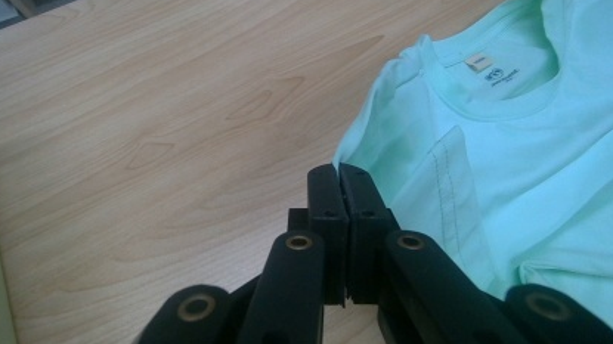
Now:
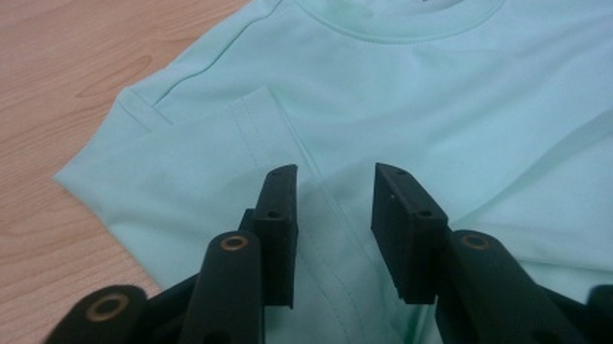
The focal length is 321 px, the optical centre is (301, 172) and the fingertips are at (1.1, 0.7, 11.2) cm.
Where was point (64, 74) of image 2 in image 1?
[213, 104]
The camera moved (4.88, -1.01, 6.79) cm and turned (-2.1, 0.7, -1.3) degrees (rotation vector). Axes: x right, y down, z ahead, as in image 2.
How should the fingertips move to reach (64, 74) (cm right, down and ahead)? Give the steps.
In image 1: (213, 104)
Lens distortion: small
Without the rotation = (213, 104) rotated by (2.1, -0.7, 1.3) degrees = (210, 89)
Shift in x = 210 - 64 = 146 px
Pixels from centre = 210 - 301 = -91 px
Depth = (focal length · move right - pixels from centre · move ahead) / shift = (321 · 4.88 - (-91) · 6.79) / 146 = (1566.48 - (-617.89)) / 146 = 2184.37 / 146 = 15.0 cm
Right of the camera = (x - centre x) · depth / focal length = (64 - 301) · 15.0 / 321 = -11.1 cm
Down from the camera = (y - centre y) · depth / focal length = (74 - 172) · 15.0 / 321 = -4.6 cm
From the fingertips = (right, down, depth) - fingertips = (-11.1, -4.6, 15.0) - (1.1, 0.7, 11.2) = (-12.2, -5.3, 3.8) cm
Would closing now pinch that exact spot? no
